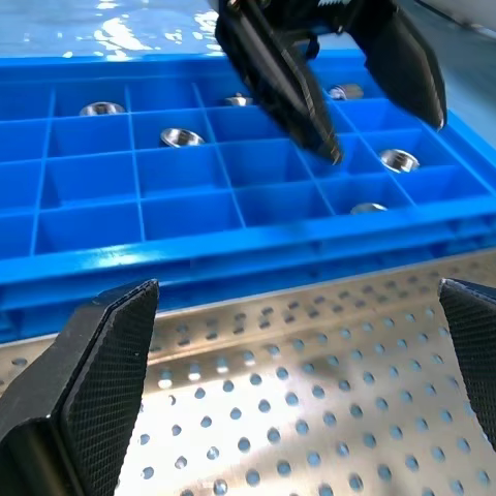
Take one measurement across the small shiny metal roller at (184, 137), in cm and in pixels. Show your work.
Physical span ≈ 3.1 cm
Endpoints: (160, 137), (202, 137)
Span in the image = 202 − 160 = 42 px
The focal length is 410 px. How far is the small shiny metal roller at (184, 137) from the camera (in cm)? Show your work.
Depth = focal length × physical span ÷ span in the image = 410 × 3.1 ÷ 42 = 30.3 cm
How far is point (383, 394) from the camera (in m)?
0.21
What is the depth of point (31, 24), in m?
0.51
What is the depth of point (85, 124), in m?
0.29
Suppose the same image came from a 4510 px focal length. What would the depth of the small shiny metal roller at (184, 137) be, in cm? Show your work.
Depth = focal length × physical span ÷ span in the image = 4510 × 3.1 ÷ 42 = 332.9 cm
